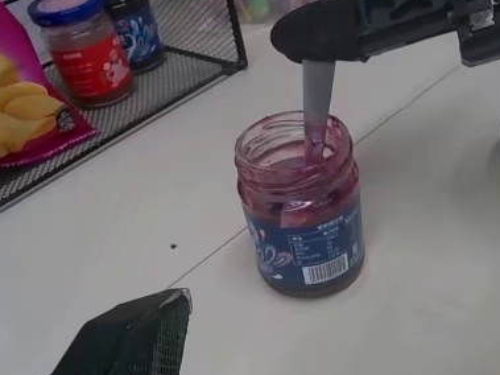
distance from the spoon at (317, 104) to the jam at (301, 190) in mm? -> About 42 millimetres
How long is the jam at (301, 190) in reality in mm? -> About 90 millimetres
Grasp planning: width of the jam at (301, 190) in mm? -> About 53 millimetres
